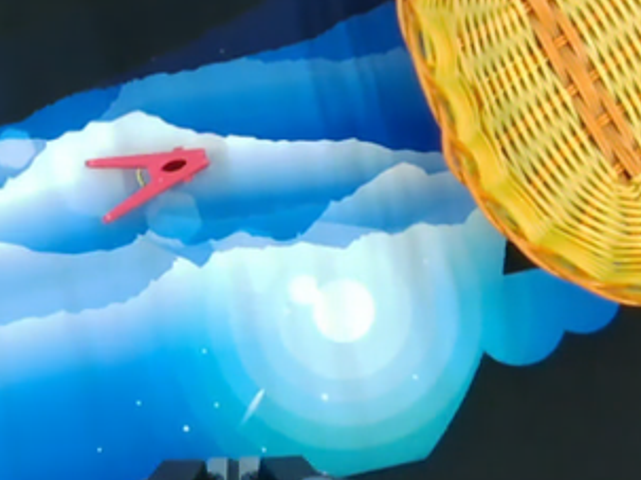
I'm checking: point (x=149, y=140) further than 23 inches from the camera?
no

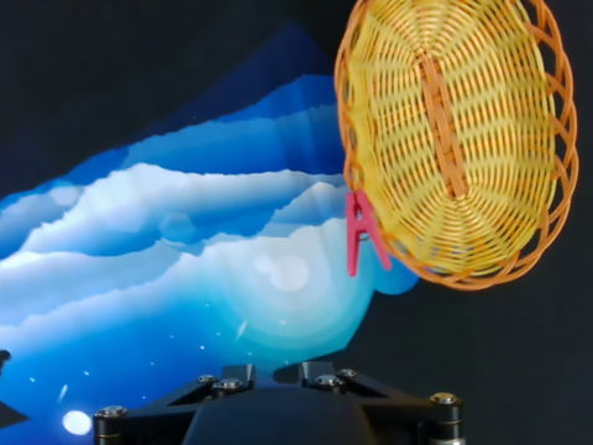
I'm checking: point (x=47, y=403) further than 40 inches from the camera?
no

